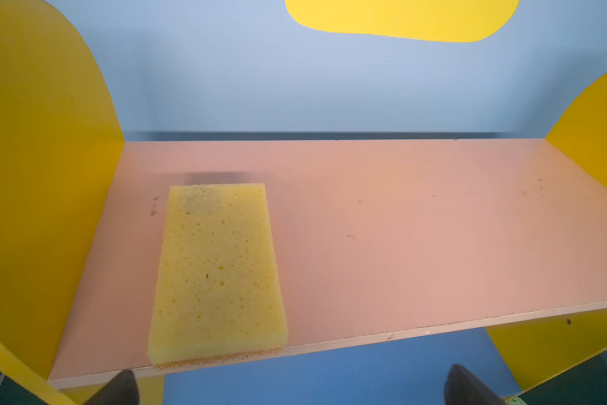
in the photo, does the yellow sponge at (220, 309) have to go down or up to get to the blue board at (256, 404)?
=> Down.
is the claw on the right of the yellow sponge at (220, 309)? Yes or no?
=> Yes.
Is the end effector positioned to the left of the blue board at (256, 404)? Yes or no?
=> No.
